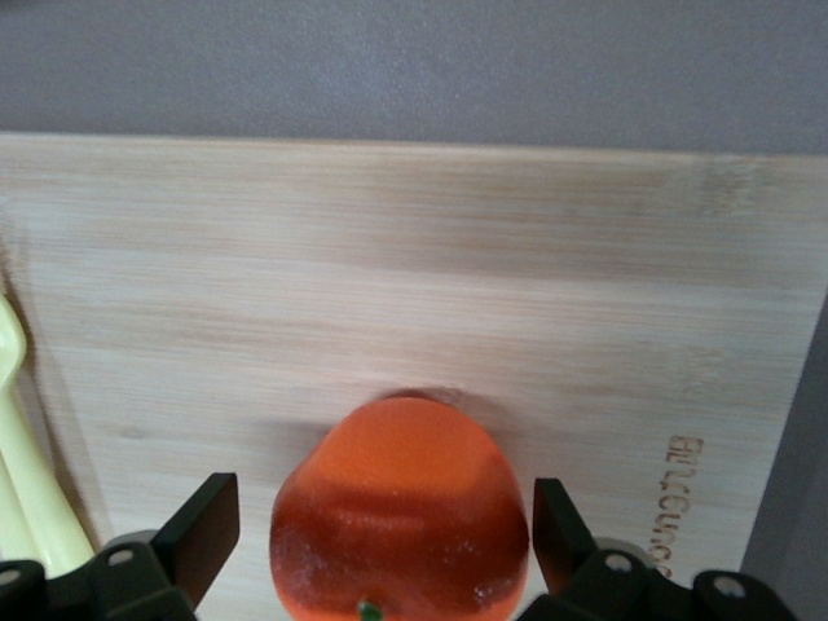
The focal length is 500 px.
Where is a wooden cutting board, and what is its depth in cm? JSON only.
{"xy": [611, 304], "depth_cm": 14.9}
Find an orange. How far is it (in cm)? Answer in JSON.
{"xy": [401, 518], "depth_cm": 12.1}
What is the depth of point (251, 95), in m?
0.157
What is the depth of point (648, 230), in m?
0.140
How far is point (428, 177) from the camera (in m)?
0.145
